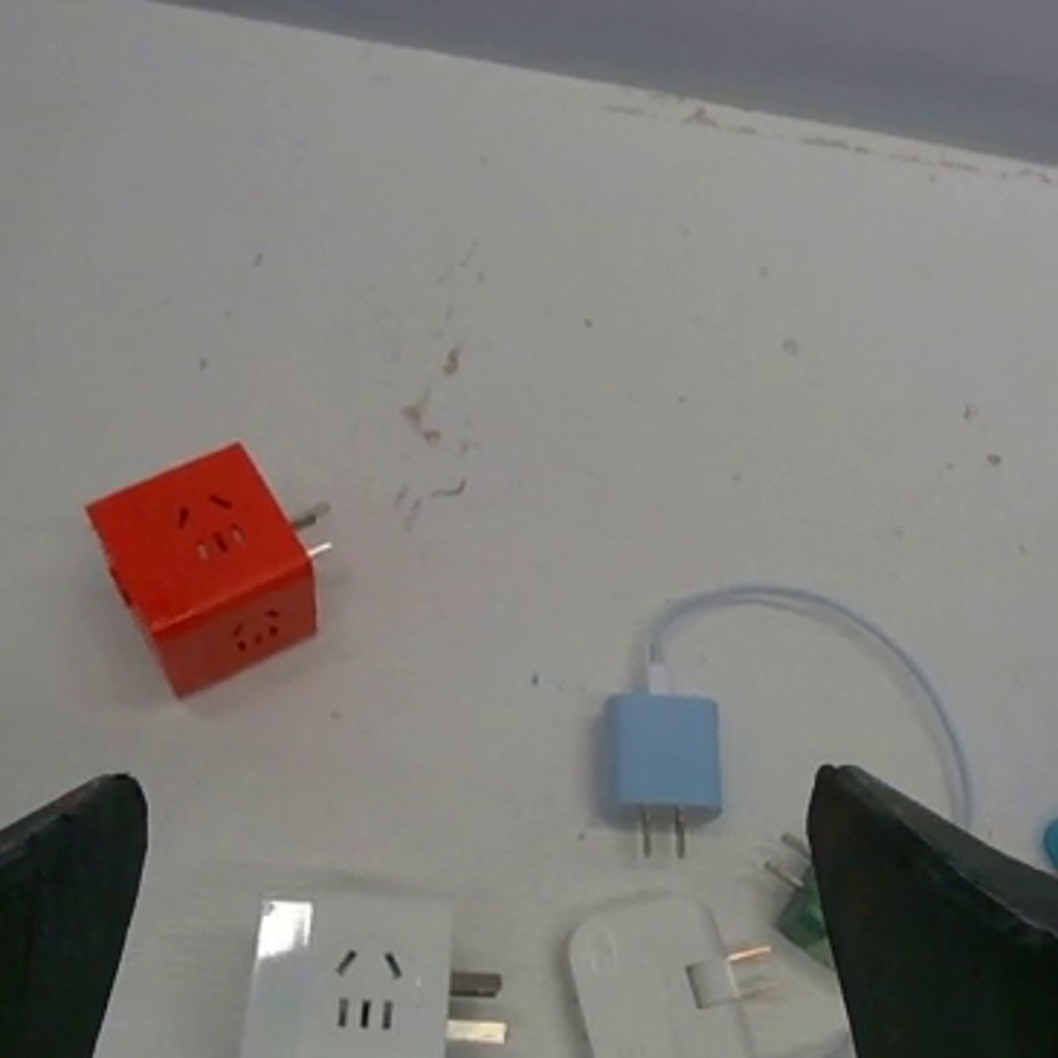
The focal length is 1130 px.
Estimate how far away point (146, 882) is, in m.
0.39
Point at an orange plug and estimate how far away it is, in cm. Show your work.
Pixel: (207, 560)
Edges: (183, 467), (267, 652)
Size in pixels = sqrt((267 - 183)^2 + (652 - 467)^2) = 203 px
True size: about 7.3 cm
Distance = focal length * true size / size in pixels = 1130 * 7.3 / 203 = 40.6 cm
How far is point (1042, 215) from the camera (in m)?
0.60
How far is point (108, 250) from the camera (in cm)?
50.2
